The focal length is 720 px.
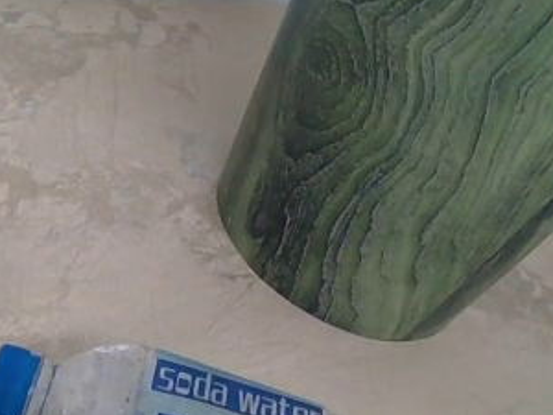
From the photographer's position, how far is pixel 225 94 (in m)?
0.591

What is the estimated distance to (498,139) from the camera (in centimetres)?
34.9

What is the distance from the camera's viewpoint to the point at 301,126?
0.398 metres

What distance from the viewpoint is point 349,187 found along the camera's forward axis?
1.267ft

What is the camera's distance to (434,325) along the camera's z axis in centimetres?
45.7

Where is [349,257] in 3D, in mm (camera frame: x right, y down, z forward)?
(39, 28, 409)

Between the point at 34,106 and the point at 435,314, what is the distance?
29.1 centimetres

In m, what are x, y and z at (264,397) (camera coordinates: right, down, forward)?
(-0.005, 0.081, 0.303)

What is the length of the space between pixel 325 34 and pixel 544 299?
0.978 ft

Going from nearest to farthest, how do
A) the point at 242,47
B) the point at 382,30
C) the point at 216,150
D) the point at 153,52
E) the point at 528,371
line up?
the point at 382,30, the point at 528,371, the point at 216,150, the point at 153,52, the point at 242,47

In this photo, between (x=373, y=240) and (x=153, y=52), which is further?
(x=153, y=52)

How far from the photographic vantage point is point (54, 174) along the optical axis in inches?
17.17

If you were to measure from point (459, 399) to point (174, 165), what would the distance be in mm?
235

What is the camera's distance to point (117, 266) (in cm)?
40.1

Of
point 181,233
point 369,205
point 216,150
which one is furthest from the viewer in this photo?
point 216,150

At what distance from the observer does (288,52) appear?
0.408m

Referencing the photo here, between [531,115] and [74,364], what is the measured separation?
0.225 m

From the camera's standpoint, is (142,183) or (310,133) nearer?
(310,133)

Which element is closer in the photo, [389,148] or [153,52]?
[389,148]

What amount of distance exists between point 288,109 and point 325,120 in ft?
0.098

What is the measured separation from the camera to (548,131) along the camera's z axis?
345mm

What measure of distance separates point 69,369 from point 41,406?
0.063 ft

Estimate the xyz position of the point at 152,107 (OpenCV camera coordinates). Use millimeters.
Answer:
(-92, -73, 534)
